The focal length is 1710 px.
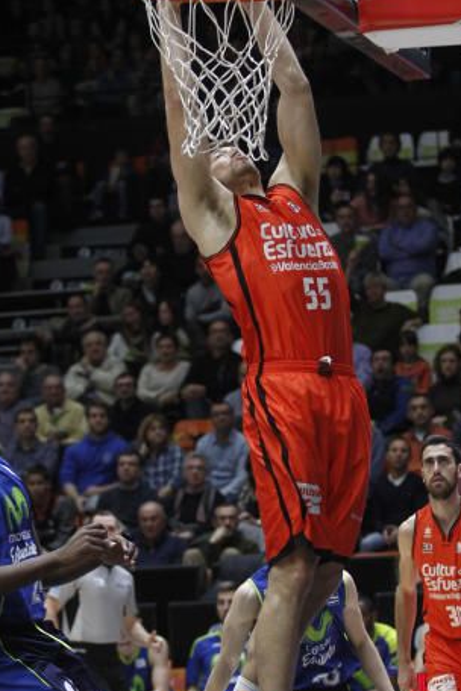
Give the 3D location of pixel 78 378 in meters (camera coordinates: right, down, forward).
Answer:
(-1.37, 0.29, 15.35)

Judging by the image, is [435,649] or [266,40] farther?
[435,649]

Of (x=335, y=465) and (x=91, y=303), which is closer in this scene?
(x=335, y=465)

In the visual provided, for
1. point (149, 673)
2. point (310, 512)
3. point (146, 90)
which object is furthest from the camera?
point (146, 90)

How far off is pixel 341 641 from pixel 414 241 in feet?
25.1

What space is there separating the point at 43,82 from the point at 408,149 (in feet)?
16.3

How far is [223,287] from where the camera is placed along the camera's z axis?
594 cm

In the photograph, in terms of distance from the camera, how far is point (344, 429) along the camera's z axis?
576cm

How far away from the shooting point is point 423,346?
1432cm

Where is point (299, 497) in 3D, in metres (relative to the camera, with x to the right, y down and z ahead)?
(0.23, 0.50, 5.62)

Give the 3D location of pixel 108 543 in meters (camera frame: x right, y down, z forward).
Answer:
(-0.38, 0.62, 5.34)

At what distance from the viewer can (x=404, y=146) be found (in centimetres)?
1663

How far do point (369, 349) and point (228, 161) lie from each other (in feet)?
25.8

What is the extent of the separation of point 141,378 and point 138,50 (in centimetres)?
566

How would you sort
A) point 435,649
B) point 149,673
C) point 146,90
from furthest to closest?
point 146,90, point 149,673, point 435,649

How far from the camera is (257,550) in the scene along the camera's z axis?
12398 mm

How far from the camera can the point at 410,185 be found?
15.4 meters

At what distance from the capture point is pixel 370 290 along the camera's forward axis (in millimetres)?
14191

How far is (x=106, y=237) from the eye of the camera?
18.0m

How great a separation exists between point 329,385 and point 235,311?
0.41 meters

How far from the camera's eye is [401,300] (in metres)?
14.8

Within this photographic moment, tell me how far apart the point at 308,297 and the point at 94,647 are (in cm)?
541

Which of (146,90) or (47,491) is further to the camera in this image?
(146,90)
